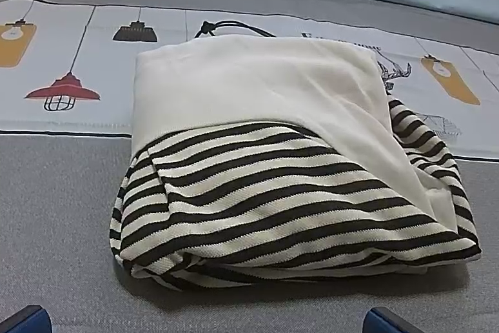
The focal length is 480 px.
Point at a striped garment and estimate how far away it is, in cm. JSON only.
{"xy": [249, 201], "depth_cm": 30.4}
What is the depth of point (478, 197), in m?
0.441
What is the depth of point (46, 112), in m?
0.458
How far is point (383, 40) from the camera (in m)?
0.688
